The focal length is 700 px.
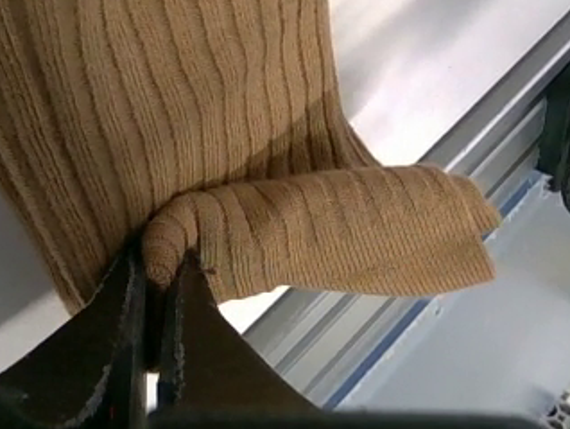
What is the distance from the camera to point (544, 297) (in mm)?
476

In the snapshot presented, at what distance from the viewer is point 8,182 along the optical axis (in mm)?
119

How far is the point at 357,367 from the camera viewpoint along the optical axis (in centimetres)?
29.3

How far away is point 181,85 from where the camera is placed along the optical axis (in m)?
0.129

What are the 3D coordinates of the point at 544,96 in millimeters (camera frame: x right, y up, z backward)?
(110, 51, -311)

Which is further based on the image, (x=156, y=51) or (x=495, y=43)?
(x=495, y=43)

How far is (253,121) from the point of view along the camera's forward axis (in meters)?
0.148

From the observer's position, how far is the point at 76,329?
0.095 meters

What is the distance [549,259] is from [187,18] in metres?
0.365

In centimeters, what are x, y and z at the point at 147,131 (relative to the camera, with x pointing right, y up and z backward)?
(-2.5, 1.5, -12.7)

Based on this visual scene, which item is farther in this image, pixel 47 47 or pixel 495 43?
pixel 495 43

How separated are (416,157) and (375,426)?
22.4 centimetres

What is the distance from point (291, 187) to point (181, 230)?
2.8cm

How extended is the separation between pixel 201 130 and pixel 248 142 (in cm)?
1.5

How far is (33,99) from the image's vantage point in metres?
0.107

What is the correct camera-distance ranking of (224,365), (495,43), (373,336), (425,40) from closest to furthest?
1. (224,365)
2. (425,40)
3. (495,43)
4. (373,336)

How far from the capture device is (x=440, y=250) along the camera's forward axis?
6.35 inches

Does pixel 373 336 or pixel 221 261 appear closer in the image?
pixel 221 261

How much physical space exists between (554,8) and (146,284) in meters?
0.227

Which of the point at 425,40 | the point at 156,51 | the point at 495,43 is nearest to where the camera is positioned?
the point at 156,51

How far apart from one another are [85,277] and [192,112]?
0.038 m

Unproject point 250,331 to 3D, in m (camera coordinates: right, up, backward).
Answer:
(-0.011, -0.036, -0.222)

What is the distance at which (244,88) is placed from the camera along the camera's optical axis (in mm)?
142
